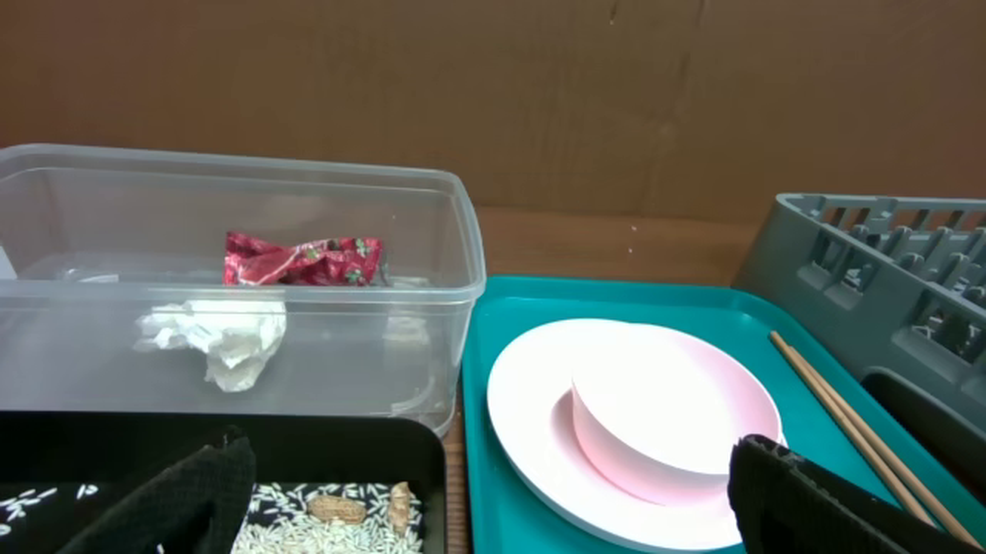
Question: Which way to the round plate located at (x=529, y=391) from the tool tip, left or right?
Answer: right

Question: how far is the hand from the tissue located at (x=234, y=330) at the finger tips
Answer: 195 millimetres

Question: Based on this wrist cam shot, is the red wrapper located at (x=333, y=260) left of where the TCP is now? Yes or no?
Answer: yes

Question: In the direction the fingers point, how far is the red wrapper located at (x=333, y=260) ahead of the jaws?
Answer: 268 millimetres

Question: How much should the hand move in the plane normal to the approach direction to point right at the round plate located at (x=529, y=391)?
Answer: right: 23 millimetres / down: 138 millimetres

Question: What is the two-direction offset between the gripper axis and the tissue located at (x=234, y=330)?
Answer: left: 127 millimetres / down: 58 millimetres

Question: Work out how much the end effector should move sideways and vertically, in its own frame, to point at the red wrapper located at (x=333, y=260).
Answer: left: 119 millimetres / down: 80 millimetres

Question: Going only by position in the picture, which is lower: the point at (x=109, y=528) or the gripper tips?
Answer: the point at (x=109, y=528)

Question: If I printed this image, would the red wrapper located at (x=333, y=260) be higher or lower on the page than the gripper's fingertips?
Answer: higher

